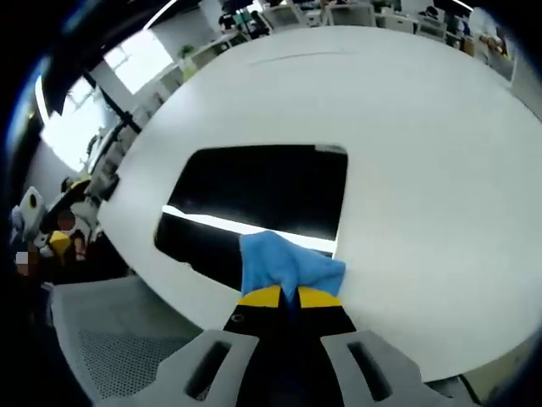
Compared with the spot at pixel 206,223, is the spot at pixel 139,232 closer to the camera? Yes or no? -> no
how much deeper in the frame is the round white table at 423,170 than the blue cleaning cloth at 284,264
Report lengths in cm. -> 2.4
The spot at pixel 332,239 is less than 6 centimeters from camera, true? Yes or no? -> no
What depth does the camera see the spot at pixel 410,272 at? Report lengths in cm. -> 10.8
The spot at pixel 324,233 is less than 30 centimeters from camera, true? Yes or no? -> yes
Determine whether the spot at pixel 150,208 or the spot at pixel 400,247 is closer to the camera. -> spot at pixel 400,247
